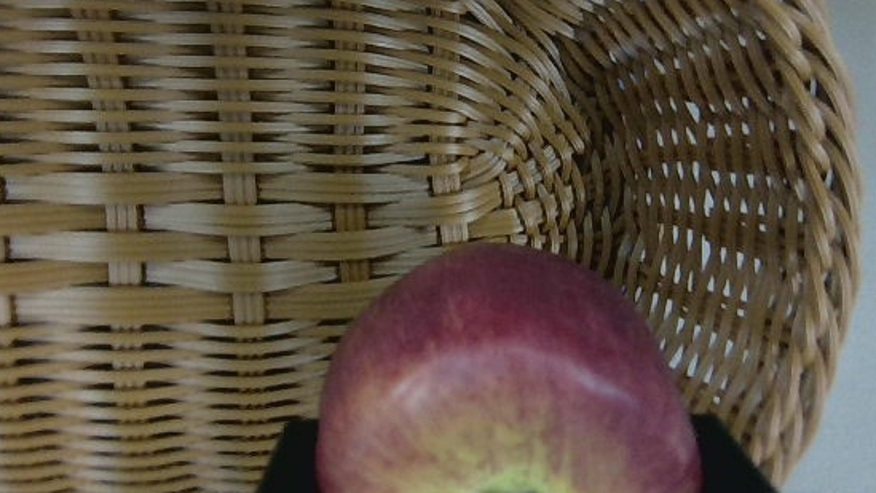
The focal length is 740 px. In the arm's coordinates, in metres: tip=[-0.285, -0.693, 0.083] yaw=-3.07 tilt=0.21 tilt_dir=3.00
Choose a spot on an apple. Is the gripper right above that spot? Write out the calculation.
Apple: at (506, 423)
Spot straight below the gripper: (498, 447)
Error right in the image ≈ -0.009 m
Error up in the image ≈ 0.026 m
Image right, in the arm's axes = (cos(yaw), sin(yaw)) = (cos(-3.07), sin(-3.07)) = (-0.997, -0.072)
Image up, in the arm's axes = (-sin(yaw), cos(yaw)) = (0.072, -0.997)
Move = error right * image right + error up * image up = -0.009 * (-0.997, -0.072) + 0.026 * (0.072, -0.997) = (0.011, -0.025) m
New position = tip + move = (-0.285, -0.693) + (0.011, -0.025) = (-0.274, -0.718) m
Length of the move = sqrt(0.011^2 + (-0.025)^2) = 0.027 m
Lined up (within 0.02 m)? 0.027 >= 0.02, so no
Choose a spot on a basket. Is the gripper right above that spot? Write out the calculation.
Basket: at (268, 51)
Spot straight below the gripper: (498, 447)
Error right in the image ≈ -0.044 m
Error up in the image ≈ 0.086 m
Image right, in the arm's axes = (cos(yaw), sin(yaw)) = (cos(-3.07), sin(-3.07)) = (-0.997, -0.072)
Image up, in the arm's axes = (-sin(yaw), cos(yaw)) = (0.072, -0.997)
Move = error right * image right + error up * image up = -0.044 * (-0.997, -0.072) + 0.086 * (0.072, -0.997) = (0.050, -0.083) m
New position = tip + move = (-0.285, -0.693) + (0.050, -0.083) = (-0.235, -0.776) m
Length of the move = sqrt(0.050^2 + (-0.083)^2) = 0.097 m
Lined up (within 0.02 m)? 0.097 >= 0.02, so no
